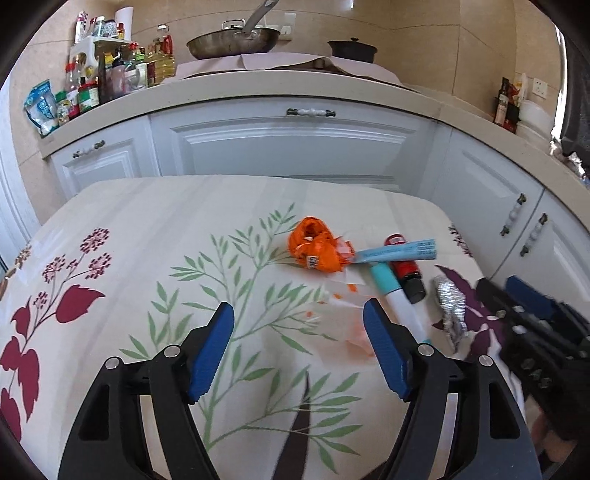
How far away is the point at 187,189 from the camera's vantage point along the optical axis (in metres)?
0.311

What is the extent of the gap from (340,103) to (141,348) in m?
0.586

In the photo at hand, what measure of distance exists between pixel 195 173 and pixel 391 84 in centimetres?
58.3

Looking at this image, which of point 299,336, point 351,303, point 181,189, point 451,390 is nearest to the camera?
point 451,390

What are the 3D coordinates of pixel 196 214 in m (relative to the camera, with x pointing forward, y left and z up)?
(0.263, 0.128, 0.042)

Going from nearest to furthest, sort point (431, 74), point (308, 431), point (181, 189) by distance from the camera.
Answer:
point (308, 431)
point (181, 189)
point (431, 74)

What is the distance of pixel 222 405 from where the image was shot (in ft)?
0.370

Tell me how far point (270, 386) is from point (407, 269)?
0.148 meters

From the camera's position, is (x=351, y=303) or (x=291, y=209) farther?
(x=291, y=209)

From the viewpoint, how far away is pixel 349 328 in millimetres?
162

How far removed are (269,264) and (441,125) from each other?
0.684 metres

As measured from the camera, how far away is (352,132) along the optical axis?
527mm

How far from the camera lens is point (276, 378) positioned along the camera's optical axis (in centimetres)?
13.1

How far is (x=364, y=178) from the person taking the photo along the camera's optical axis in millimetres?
633

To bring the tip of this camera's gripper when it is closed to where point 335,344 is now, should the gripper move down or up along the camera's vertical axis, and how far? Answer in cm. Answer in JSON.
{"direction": "down", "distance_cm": 3.5}

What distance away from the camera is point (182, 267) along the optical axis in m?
0.197

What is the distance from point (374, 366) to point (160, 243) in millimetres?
241

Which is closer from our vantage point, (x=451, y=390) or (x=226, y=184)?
(x=451, y=390)

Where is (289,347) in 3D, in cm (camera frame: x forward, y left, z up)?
(14.9, 0.6, -7.0)

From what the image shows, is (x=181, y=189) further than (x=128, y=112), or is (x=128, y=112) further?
(x=128, y=112)

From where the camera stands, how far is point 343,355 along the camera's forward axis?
0.145 metres

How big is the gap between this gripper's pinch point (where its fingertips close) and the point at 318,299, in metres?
0.055

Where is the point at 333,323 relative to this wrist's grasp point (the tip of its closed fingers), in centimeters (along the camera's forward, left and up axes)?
(3.5, -2.7, -2.3)

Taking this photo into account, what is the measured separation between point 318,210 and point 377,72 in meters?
0.621

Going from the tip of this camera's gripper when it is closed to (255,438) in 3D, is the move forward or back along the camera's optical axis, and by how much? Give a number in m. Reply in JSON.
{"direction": "back", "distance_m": 0.032}

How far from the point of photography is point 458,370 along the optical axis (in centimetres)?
6.4

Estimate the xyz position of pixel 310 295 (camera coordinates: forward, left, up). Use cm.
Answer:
(18.4, -1.0, -4.0)
